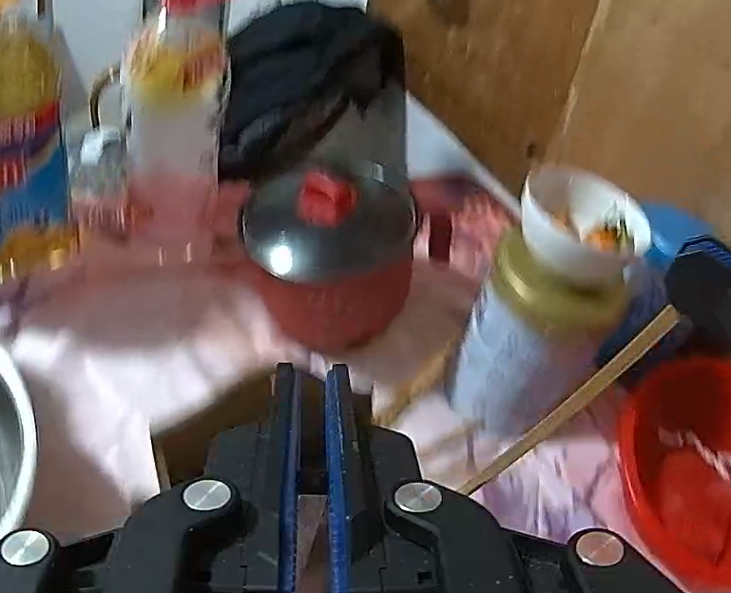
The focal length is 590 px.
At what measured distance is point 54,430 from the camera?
0.45 metres

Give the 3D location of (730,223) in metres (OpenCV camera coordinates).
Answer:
(0.423, -0.071, 0.577)

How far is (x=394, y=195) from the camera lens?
0.56m

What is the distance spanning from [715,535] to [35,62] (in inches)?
31.54

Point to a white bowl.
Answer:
(582, 219)

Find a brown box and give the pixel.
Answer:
(204, 425)

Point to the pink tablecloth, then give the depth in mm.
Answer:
[138, 349], 544 mm

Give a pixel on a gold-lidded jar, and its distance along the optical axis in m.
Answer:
(538, 338), 0.471 m

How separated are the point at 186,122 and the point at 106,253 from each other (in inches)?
7.14

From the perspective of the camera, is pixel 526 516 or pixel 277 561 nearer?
pixel 277 561

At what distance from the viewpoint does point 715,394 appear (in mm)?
564

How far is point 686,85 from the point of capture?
0.59 metres

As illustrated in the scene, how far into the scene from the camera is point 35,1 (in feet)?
6.23

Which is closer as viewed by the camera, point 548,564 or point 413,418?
point 548,564

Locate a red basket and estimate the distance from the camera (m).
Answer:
(718, 471), 0.545 m

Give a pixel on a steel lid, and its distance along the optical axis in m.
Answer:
(328,255), 0.503 m

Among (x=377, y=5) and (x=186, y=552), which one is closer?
(x=186, y=552)

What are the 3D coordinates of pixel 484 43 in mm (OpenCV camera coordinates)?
(208, -420, 907)

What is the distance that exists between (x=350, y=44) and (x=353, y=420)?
102.5cm

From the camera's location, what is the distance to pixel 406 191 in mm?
566

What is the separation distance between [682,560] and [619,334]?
0.884 feet

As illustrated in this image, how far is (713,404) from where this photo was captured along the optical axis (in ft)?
1.86

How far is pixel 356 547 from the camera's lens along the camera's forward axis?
7.5 cm
